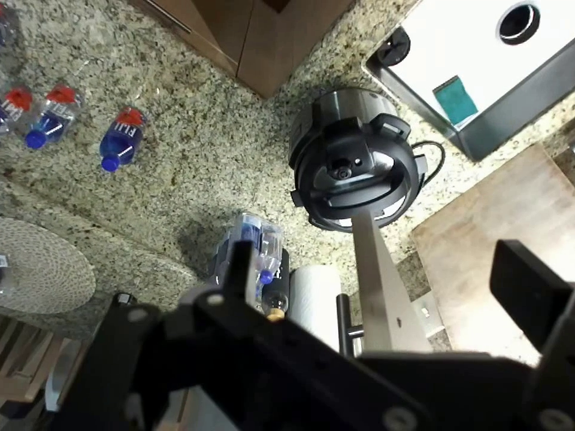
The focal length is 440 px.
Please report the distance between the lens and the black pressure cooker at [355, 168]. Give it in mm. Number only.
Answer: 758
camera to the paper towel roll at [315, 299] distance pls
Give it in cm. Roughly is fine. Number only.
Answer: 123
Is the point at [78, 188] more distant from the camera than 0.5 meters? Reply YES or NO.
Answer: YES
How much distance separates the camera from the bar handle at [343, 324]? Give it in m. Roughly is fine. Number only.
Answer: 1.25
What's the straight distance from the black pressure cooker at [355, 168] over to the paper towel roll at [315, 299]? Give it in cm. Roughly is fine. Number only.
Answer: 57
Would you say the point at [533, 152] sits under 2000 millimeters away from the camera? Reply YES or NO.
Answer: YES
